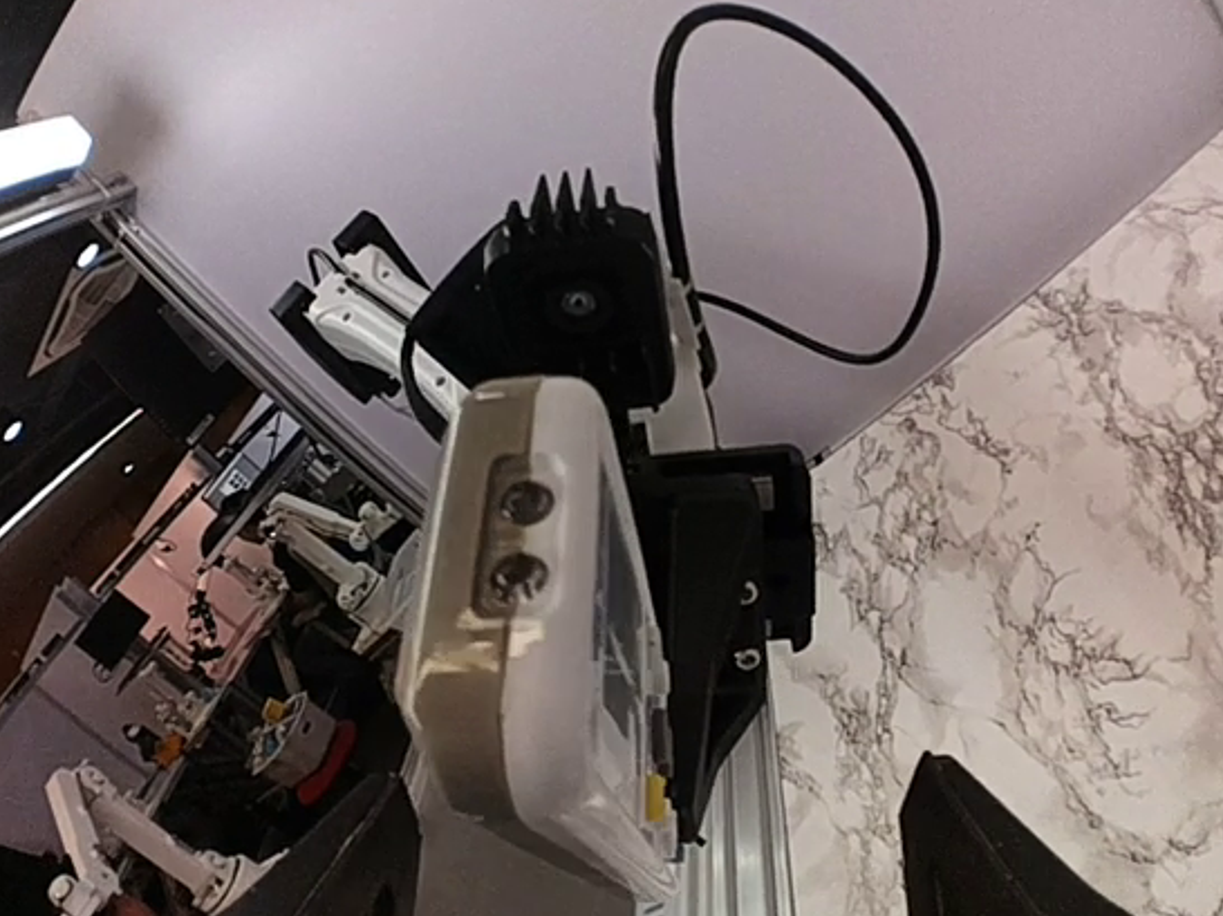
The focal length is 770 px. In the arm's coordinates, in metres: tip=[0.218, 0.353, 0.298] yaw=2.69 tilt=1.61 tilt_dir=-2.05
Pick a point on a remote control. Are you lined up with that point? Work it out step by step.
Remote control: pixel (534, 630)
Where the gripper would land, going straight down: (662, 808)
Error right in the image ≈ 0.018 m (measured in the arm's xy plane; from this camera angle, the point appears left of the landing spot)
Error up in the image ≈ -0.011 m (measured in the arm's xy plane; from this camera angle, the point appears above the landing spot)
Image right, in the arm's axes = (cos(yaw), sin(yaw)) = (cos(2.69), sin(2.69)) = (-0.900, 0.436)
Image up, in the arm's axes = (-sin(yaw), cos(yaw)) = (-0.436, -0.900)
Move = error right × image right + error up × image up = 0.018 × (-0.900, 0.436) + (-0.011) × (-0.436, -0.900) = (-0.011, 0.018) m
Goal = tip + move = (0.218, 0.353) + (-0.011, 0.018) = (0.207, 0.371) m
Length of the move = √((-0.011)² + 0.018²) = 0.021 m
Lined up (within 0.02 m)? 0.021 ≥ 0.02, so no
